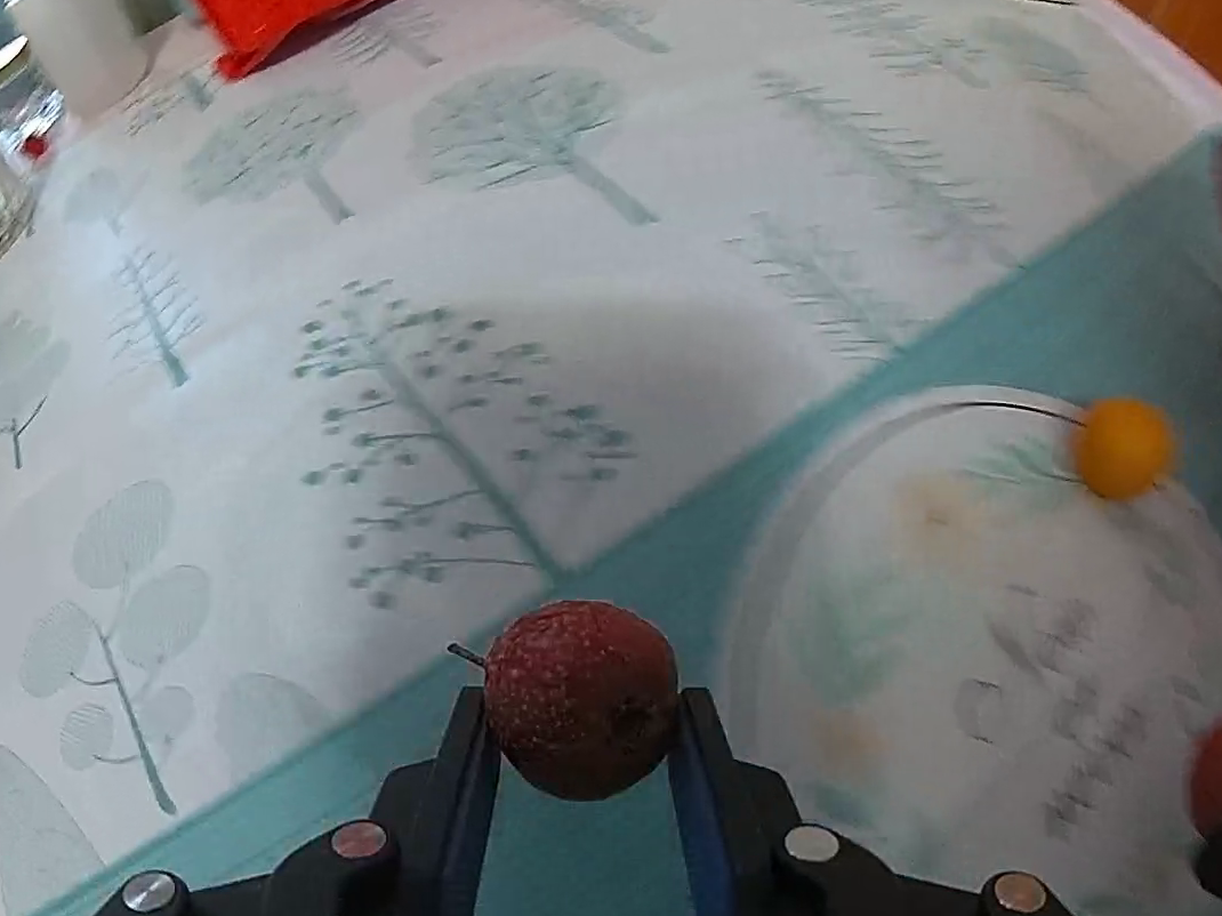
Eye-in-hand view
### Looking at the red fruit at pixel [579, 674], how wide is it? Answer in meters. A rough figure will do.
0.03 m

### How much distance separates the camera from the red fruit at pixel [579, 674]? Answer in meters. A rough figure will do.
0.10 m

